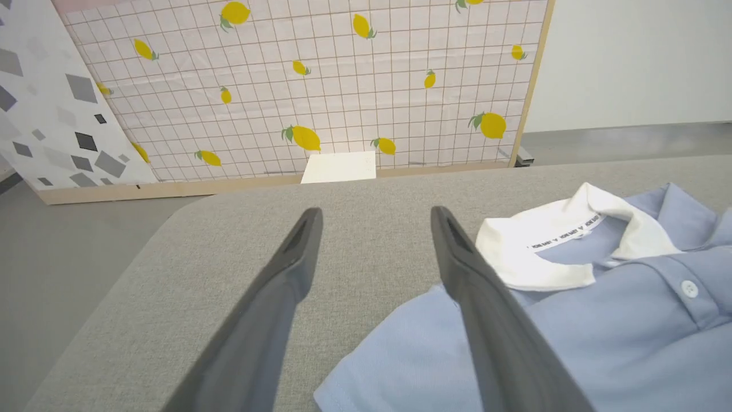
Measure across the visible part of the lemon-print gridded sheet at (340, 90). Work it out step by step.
Physical span ~ 122.0 cm
Opposite edges: (110, 90), (526, 90)
Span in the image = 526 - 110 = 416 px
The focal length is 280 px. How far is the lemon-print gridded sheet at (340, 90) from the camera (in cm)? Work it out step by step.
Distance from the camera = focal length * physical span / span in the image = 280 * 122.0 / 416 = 82.1 cm
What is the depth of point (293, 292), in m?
0.08
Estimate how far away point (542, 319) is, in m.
0.20
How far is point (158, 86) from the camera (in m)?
0.78
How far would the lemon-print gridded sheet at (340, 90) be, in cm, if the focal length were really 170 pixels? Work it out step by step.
Distance from the camera = focal length * physical span / span in the image = 170 * 122.0 / 416 = 49.9 cm
